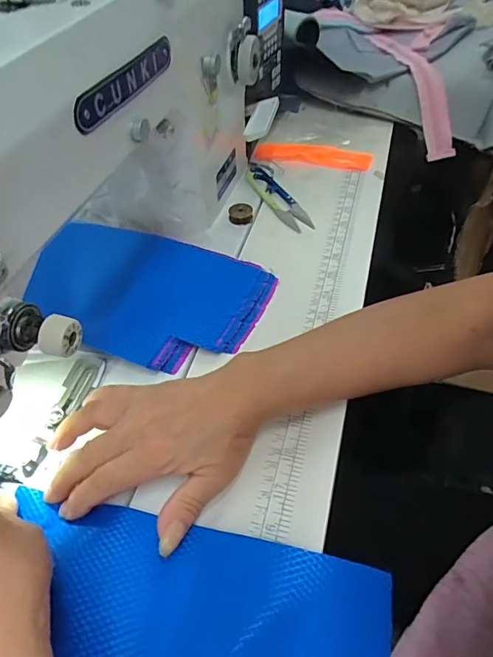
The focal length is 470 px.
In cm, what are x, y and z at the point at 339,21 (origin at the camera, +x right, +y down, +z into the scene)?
(14.3, -47.0, 71.4)

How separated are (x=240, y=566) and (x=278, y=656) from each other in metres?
0.04

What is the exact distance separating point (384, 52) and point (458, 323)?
0.51 metres

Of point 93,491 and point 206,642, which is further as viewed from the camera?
point 93,491

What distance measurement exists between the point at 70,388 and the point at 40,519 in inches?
3.82

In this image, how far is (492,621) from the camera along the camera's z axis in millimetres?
383

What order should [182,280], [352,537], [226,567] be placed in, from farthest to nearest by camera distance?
[352,537], [182,280], [226,567]

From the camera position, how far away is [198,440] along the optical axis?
28.1 centimetres

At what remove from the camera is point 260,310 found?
1.292 feet

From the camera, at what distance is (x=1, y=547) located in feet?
0.73

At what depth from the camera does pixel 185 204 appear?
1.428 ft

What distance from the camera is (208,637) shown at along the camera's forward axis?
0.23m

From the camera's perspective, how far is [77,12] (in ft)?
0.84

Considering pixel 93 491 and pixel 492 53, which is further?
pixel 492 53

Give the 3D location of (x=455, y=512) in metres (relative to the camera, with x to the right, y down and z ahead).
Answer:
(0.202, 0.178, 0.450)

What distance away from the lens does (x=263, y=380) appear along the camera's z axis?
0.999 feet

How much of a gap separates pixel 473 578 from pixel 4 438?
0.40 metres

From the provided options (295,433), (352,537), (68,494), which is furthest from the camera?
(352,537)

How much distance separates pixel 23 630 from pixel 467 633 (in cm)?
35.4

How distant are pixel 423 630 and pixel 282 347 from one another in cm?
27.8

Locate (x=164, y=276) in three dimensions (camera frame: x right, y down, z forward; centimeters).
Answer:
(-6.9, -4.4, 39.2)

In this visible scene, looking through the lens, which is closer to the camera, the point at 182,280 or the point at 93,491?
the point at 93,491

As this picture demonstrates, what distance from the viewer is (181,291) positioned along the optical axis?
39.2 centimetres
